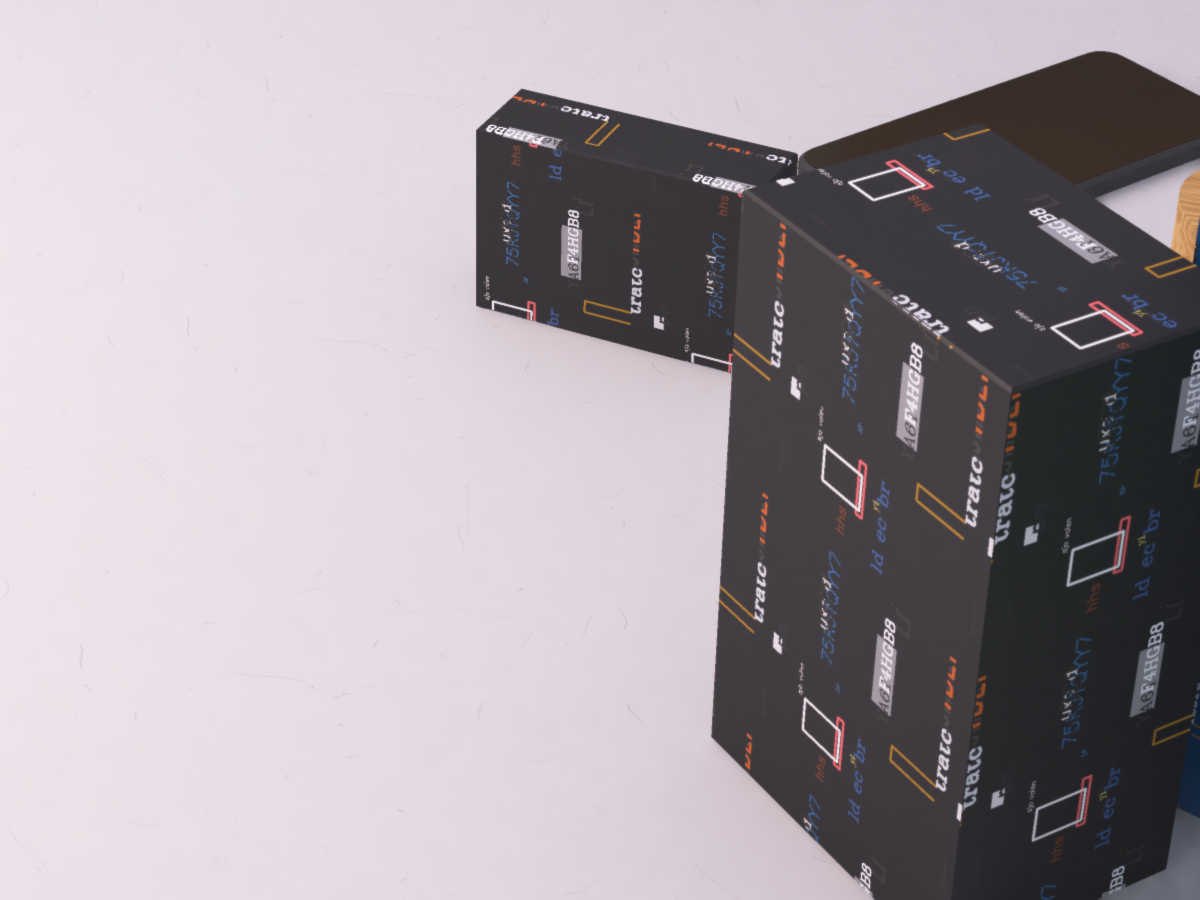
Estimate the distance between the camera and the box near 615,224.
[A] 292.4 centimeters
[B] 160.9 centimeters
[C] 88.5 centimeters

C

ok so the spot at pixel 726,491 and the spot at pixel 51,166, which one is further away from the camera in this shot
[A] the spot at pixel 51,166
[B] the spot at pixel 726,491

A

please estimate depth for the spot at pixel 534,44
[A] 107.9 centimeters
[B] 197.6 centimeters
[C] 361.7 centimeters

A

